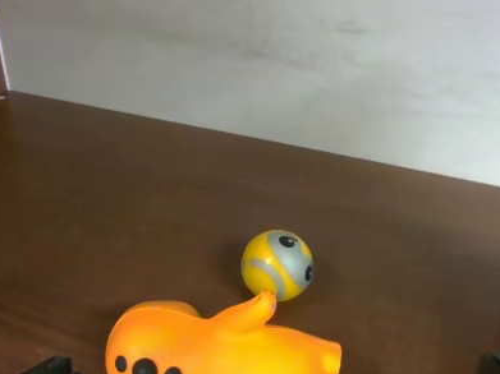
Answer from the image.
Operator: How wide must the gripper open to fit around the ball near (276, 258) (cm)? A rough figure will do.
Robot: 5 cm.
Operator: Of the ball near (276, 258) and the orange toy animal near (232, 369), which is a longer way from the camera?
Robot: The ball.
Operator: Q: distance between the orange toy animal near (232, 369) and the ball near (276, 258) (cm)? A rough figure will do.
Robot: 11 cm.
